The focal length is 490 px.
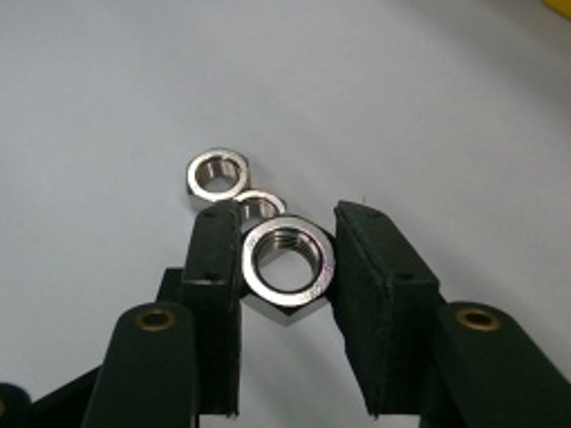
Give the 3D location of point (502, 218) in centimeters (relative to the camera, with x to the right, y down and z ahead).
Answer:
(6.9, 0.1, 16.1)

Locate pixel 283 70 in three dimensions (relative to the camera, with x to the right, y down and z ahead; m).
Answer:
(-0.001, -0.057, 0.194)

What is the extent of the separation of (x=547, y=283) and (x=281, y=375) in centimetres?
8.3

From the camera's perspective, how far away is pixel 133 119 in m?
0.183

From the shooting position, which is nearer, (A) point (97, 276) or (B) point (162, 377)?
(B) point (162, 377)

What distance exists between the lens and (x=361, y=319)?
0.087 m

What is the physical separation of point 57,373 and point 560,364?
0.465ft

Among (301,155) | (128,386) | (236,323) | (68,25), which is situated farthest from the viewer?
(68,25)

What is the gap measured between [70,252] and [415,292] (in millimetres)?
121

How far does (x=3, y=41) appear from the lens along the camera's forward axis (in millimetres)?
207

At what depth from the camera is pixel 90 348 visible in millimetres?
141

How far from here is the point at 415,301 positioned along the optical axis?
7.6 centimetres

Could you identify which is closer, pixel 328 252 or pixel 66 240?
pixel 328 252

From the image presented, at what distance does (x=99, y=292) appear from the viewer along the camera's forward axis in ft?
0.490

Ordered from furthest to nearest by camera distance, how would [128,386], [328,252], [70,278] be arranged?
1. [70,278]
2. [328,252]
3. [128,386]

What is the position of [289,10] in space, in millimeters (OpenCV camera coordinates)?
(2, -89, 212)

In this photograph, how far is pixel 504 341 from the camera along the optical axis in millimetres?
68

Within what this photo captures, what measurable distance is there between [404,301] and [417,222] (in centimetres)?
8.8

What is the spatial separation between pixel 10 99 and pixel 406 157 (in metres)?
0.157

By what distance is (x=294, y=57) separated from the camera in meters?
0.198

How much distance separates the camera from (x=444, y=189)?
16.6cm

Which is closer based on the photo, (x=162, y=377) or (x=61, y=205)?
(x=162, y=377)

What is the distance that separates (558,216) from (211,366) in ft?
0.430
